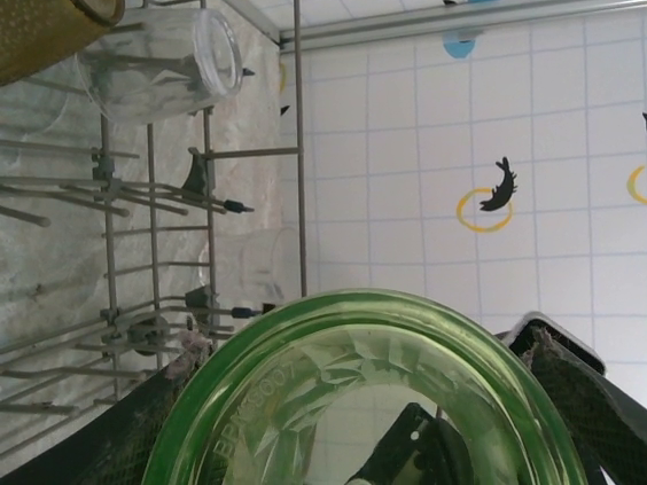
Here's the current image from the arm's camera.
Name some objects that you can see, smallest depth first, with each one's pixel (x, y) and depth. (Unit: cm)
1. clear plastic cup: [157, 64], 26.6 cm
2. clear plastic cup: [256, 268], 58.2 cm

